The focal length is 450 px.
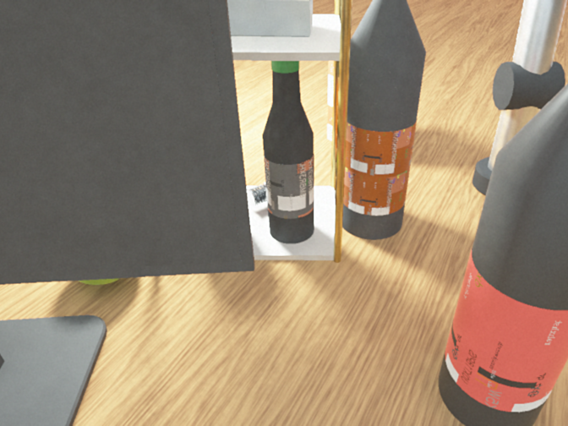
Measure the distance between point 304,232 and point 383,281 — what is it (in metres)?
0.12

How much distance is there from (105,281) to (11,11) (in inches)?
13.19

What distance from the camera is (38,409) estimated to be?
401 mm

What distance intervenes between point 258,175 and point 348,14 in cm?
37.7

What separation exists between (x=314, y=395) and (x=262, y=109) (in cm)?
67.9

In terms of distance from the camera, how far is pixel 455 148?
2.577ft

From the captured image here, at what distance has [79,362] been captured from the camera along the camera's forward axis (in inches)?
17.27

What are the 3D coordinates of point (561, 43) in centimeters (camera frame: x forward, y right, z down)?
(133.1, 86.6, -53.0)

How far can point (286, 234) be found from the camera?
0.56 meters

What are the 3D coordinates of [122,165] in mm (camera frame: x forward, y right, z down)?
(287, -100, -30)

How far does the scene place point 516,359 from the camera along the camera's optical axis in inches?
12.01

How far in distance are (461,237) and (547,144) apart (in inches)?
14.12

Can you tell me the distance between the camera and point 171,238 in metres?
0.32

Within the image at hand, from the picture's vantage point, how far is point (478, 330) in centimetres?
31.7

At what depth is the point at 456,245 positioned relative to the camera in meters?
0.57

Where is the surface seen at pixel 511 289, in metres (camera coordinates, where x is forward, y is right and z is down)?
(0.279, 0.148, 0.050)

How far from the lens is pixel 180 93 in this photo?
0.855 ft

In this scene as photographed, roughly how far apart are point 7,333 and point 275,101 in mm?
360
